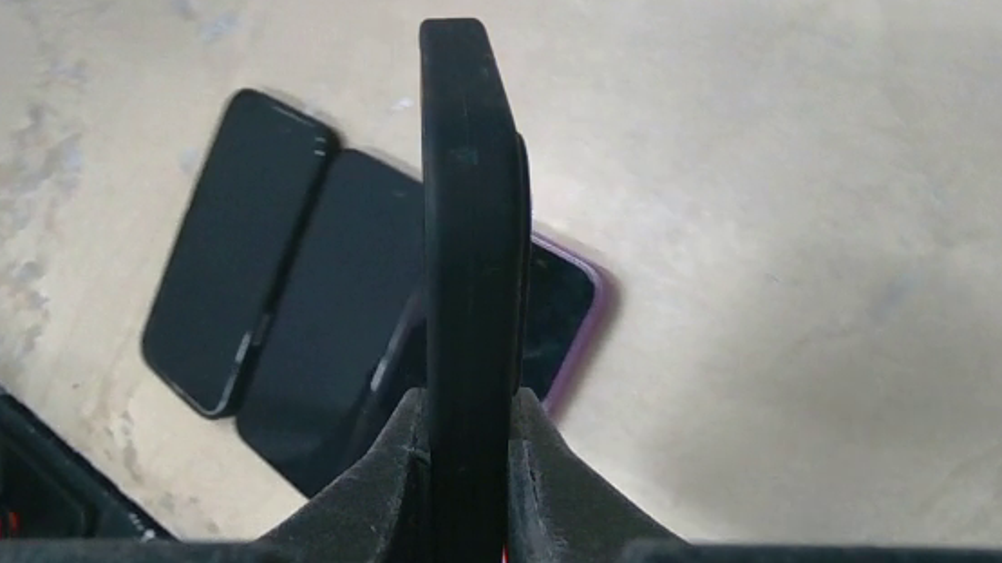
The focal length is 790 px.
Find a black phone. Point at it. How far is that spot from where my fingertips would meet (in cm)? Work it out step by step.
Where the fingertips would meet: at (470, 403), depth ~ 15.0 cm
Black phone: at (472, 201), depth ~ 9.5 cm
Ahead = object depth - fingertip depth = 9.5 - 15.0 = -5.5 cm
Right of the fingertips ~ 0.1 cm
Down from the fingertips ~ -3.0 cm
Straight-line distance = sqrt(ahead**2 + right**2 + down**2) = sqrt((-5.5)**2 + 0.1**2 + (-3.0)**2) = 6.3 cm
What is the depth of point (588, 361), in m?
0.29
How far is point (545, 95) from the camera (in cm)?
30.4
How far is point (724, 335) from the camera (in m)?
0.26
